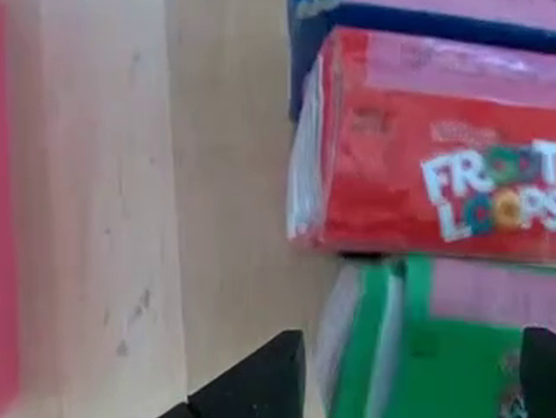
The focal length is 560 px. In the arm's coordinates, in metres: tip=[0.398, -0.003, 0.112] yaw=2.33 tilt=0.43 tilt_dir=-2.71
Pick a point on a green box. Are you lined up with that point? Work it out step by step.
Green box: pixel (518, 385)
Going straight down, the gripper lands at: (409, 347)
Gap right in the picture ≈ 0.021 m
Gap up in the picture ≈ -0.007 m
Picture right, in the arm's axes = (cos(yaw), sin(yaw)) = (cos(2.33), sin(2.33)) = (-0.688, 0.725)
Picture up, in the arm's axes = (-sin(yaw), cos(yaw)) = (-0.725, -0.688)
Move = gap right × picture right + gap up × picture up = 0.021 × (-0.688, 0.725) + (-0.007) × (-0.725, -0.688) = (-0.009, 0.020) m
Goal = tip + move = (0.398, -0.003) + (-0.009, 0.020) = (0.389, 0.017) m
Distance to move = √((-0.009)² + 0.020²) = 0.022 m
Lined up (within 0.02 m)? 0.022 ≥ 0.02, so no
